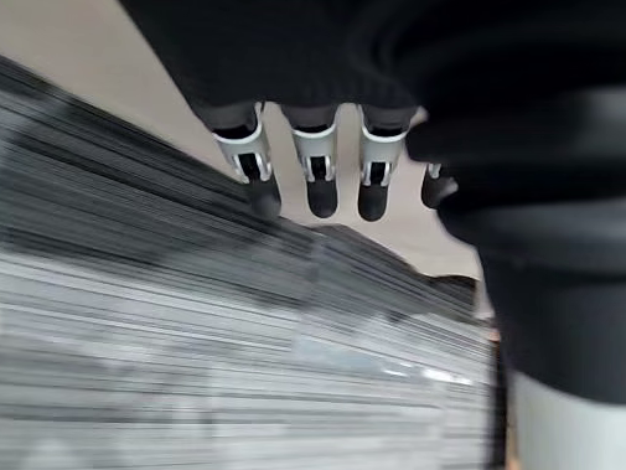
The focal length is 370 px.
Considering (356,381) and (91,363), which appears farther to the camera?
(356,381)

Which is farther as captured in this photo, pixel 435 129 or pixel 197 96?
pixel 197 96

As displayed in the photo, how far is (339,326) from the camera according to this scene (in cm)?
80.6

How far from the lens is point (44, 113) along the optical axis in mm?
559

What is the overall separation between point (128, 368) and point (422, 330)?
67.3cm

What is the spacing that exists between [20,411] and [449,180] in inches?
23.74

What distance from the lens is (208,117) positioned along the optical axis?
0.357 ft

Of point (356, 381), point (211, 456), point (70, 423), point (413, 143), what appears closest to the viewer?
point (413, 143)

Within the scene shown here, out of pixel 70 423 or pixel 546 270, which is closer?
pixel 546 270

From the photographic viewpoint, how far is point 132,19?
7.6cm

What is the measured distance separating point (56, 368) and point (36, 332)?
0.055m

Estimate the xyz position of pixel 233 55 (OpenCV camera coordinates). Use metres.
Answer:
(-0.016, -0.036, 0.078)

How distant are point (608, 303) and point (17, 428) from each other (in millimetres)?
650

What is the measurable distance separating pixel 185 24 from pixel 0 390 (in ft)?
1.972

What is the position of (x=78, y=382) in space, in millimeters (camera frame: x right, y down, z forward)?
(-320, 203, 537)

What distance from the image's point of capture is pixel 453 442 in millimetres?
948

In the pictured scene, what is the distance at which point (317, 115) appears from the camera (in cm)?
12.3

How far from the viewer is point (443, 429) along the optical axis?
93.7 cm

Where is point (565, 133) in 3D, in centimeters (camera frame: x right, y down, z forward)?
(3.6, -1.5, 5.2)

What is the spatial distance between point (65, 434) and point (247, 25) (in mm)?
630

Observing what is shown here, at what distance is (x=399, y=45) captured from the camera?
0.062m

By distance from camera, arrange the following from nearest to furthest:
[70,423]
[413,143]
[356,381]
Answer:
[413,143], [70,423], [356,381]

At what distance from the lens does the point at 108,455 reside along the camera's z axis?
545 millimetres
